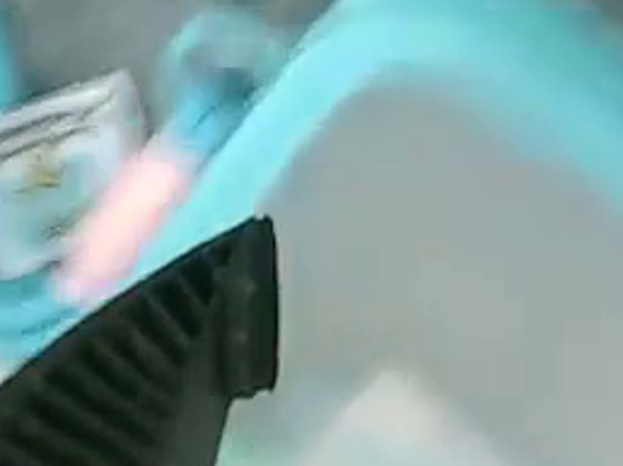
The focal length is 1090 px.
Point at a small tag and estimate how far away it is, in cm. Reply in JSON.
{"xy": [32, 165], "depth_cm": 18.4}
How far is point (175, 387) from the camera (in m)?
0.10
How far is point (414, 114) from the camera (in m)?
0.18
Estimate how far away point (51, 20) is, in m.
0.18
